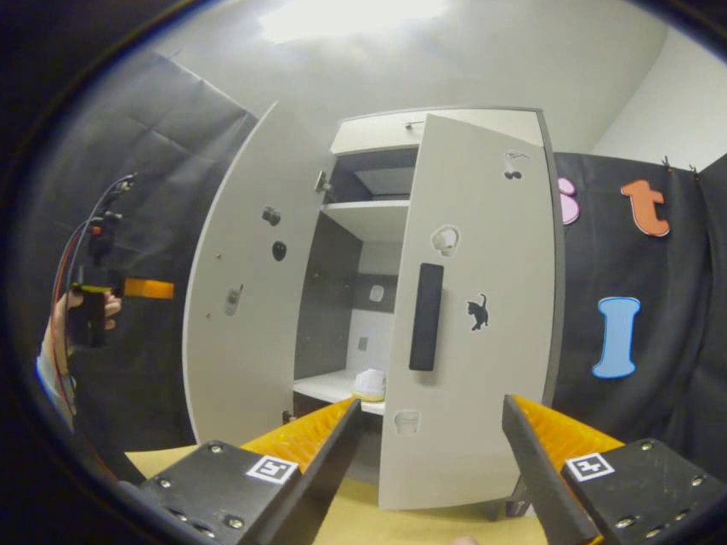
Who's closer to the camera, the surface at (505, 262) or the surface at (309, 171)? The surface at (505, 262).
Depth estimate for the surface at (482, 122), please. Approx. 493 mm.
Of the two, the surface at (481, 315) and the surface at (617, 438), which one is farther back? The surface at (617, 438).
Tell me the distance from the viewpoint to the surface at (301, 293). Approx. 606 mm.
